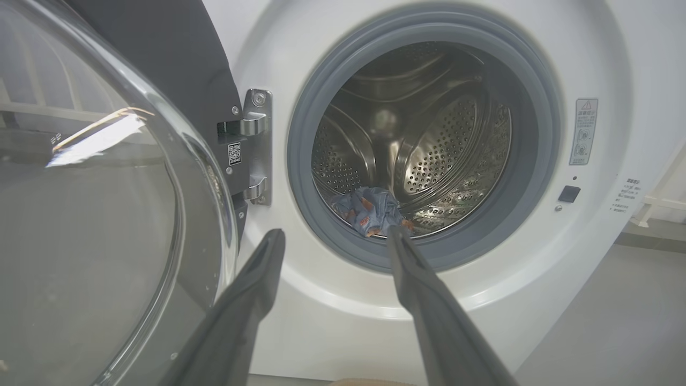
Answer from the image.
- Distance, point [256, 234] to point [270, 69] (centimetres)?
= 19.7
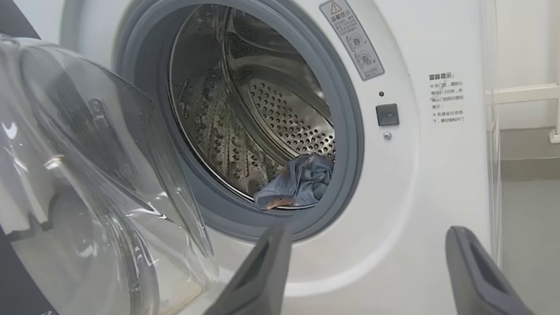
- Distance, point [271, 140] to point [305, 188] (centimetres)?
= 24.6
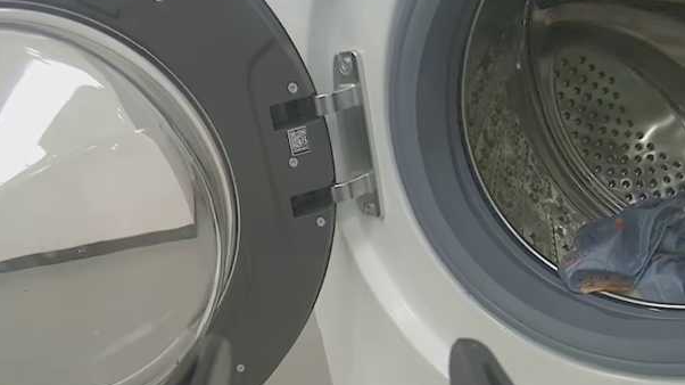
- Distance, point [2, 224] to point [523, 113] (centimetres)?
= 55.5
